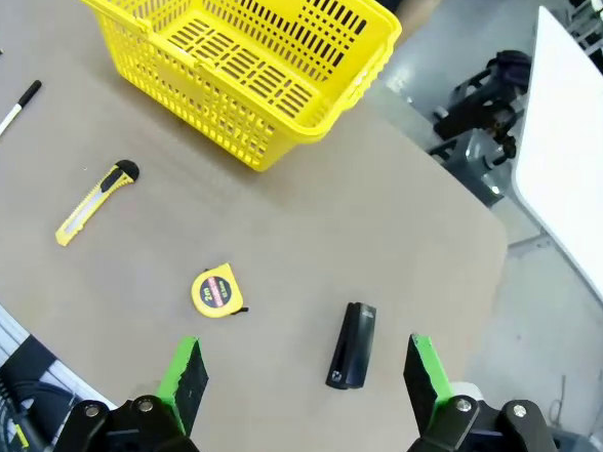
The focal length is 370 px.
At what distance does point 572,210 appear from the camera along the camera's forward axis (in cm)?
67.5

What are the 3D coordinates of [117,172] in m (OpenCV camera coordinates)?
(-0.223, -0.065, 0.412)

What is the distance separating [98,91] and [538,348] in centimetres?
219.2

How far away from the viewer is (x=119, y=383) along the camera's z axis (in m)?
0.364

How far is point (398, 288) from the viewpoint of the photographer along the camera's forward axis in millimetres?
490

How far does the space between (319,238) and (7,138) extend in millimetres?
453

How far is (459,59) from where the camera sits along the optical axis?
6.779 ft

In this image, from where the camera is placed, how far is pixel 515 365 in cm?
161.1

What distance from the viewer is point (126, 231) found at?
1.344 ft

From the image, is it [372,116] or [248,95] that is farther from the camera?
[372,116]

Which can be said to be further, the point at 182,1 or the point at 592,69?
the point at 592,69

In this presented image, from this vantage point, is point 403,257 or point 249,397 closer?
point 249,397

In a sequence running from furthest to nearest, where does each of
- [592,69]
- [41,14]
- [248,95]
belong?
[592,69]
[41,14]
[248,95]

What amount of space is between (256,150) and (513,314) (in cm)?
179.8

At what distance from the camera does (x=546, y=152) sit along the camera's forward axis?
0.701 m

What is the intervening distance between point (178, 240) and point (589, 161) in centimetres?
97.8

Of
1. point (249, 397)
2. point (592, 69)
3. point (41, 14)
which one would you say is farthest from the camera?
point (592, 69)

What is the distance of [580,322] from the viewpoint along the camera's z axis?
183.3cm

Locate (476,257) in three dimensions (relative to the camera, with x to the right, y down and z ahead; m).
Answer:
(0.275, 0.050, 0.542)

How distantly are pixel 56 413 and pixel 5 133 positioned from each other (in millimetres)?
409

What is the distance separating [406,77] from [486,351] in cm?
148.1

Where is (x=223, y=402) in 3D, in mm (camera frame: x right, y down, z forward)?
(-91, 204, 392)

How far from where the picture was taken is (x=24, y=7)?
431 millimetres
